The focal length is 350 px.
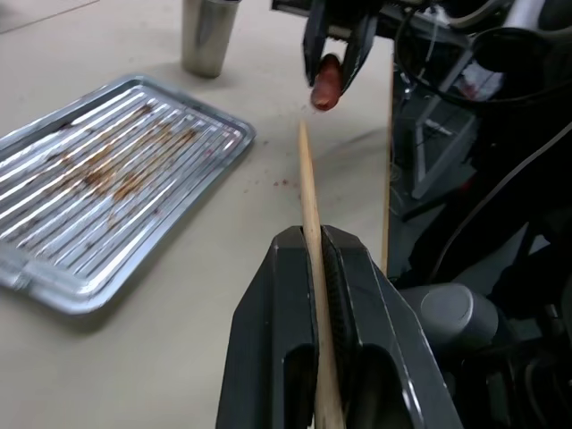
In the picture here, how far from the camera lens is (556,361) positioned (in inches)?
11.67

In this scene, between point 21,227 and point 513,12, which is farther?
point 513,12

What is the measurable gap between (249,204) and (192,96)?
146mm

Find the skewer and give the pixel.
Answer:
(310,206)

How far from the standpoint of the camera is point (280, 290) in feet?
0.215

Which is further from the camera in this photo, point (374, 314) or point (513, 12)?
point (513, 12)

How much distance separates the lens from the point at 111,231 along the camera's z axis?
8.78 inches

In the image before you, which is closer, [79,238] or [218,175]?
[79,238]

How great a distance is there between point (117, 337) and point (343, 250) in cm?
15.2

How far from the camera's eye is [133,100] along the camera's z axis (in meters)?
0.328

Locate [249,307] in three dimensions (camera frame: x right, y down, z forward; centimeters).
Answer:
(-0.6, 1.7, 6.8)

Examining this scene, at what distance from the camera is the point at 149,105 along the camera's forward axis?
1.080ft

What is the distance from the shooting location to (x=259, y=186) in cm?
29.5

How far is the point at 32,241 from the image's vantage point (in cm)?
20.4

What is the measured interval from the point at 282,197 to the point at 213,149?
7.7cm

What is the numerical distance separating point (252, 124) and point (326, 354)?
0.316 meters

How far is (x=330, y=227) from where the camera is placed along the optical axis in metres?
0.092

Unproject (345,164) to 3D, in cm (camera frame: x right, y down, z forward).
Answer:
(6.4, -5.4, 34.6)
